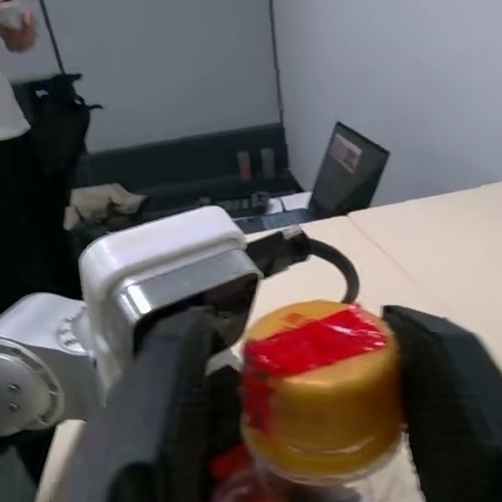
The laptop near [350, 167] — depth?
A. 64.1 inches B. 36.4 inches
B. 36.4 inches
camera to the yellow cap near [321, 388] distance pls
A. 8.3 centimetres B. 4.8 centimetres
A. 8.3 centimetres
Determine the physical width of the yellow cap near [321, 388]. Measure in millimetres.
31 millimetres
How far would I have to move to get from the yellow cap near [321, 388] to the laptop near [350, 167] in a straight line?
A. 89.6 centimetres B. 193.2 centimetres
A. 89.6 centimetres
